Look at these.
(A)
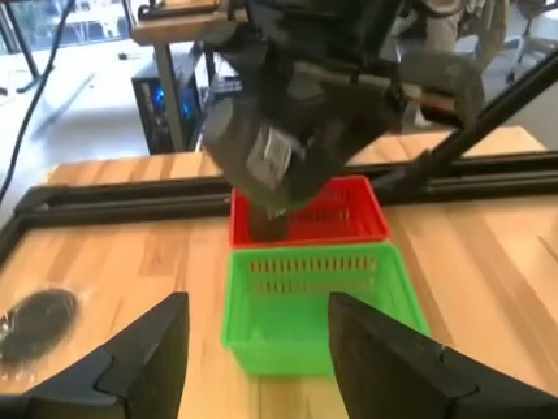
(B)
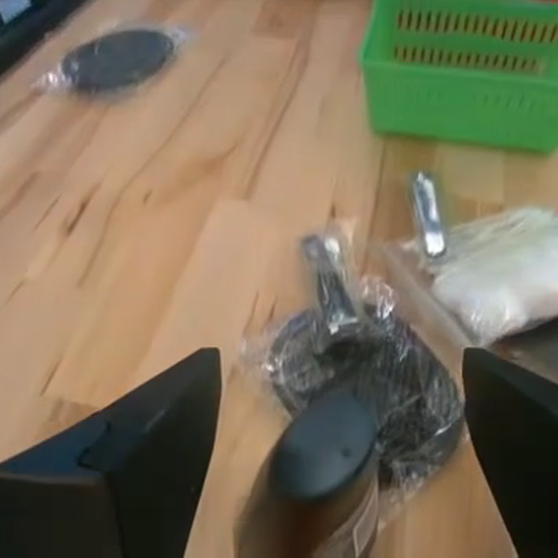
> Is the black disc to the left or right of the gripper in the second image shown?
left
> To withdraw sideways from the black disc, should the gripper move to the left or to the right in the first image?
right
